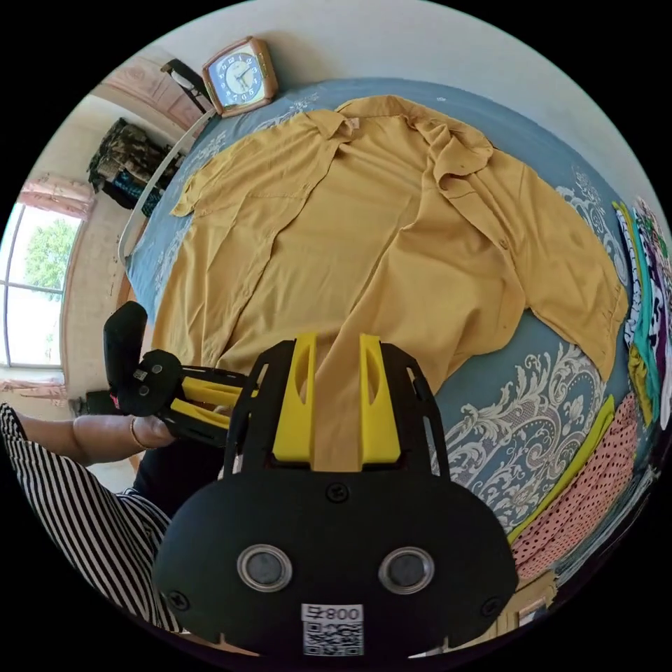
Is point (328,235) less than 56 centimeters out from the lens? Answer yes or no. Yes
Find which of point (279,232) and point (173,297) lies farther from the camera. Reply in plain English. That's point (173,297).
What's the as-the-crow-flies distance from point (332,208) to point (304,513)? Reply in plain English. Estimated: 33.9 centimeters.
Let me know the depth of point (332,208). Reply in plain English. It's roughly 26.8 centimeters from the lens.
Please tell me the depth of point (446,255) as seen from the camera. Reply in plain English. 21.3 centimeters.
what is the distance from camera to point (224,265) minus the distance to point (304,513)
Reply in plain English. 29.0 centimeters, approximately.
